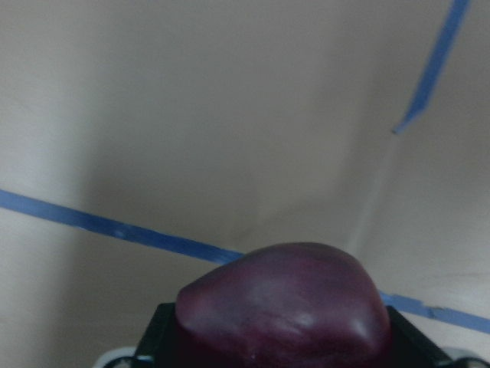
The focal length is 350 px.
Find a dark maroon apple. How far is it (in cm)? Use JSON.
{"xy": [295, 304], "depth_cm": 13.2}
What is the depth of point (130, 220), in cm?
21.1
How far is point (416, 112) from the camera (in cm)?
20.9
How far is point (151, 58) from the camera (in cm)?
19.5
